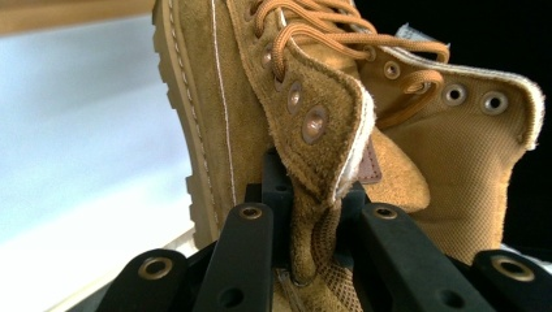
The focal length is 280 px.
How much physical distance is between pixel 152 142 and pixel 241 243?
33.0 cm

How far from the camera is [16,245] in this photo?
0.274 metres

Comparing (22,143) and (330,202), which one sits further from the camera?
(22,143)

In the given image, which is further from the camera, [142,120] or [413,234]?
[142,120]

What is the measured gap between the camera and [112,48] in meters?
0.336

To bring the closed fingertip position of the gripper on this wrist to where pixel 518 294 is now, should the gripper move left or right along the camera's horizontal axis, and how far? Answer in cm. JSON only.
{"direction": "right", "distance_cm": 3.6}

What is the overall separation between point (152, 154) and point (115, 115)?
0.062 metres

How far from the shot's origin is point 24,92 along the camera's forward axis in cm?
28.6

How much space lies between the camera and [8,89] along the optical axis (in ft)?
0.917

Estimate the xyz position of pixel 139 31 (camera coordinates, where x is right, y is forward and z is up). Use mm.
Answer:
(-173, 355, 158)

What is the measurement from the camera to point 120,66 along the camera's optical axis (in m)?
0.340

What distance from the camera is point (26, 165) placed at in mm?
283

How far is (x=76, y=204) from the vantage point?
30.4cm

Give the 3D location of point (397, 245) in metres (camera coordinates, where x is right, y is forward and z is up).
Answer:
(0.027, 0.062, -0.020)

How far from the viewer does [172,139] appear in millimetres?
369

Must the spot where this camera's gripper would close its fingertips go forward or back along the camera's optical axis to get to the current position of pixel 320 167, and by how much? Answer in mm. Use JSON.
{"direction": "back", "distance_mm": 35}

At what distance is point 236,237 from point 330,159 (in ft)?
0.104

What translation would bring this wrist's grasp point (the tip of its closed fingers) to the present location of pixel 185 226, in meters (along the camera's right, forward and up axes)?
(-0.128, 0.256, -0.085)

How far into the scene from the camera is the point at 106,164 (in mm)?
324

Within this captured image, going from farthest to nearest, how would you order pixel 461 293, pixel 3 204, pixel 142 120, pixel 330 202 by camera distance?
pixel 142 120, pixel 3 204, pixel 330 202, pixel 461 293

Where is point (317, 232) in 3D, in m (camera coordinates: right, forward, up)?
(0.011, 0.080, -0.021)

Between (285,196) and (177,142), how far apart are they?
32.0 cm

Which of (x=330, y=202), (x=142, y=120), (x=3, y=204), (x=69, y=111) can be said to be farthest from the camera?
(x=142, y=120)

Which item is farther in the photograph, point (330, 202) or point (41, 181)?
point (41, 181)

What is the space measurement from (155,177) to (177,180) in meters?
0.028

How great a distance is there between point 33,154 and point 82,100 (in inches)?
2.89

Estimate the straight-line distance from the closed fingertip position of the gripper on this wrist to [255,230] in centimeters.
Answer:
5.0
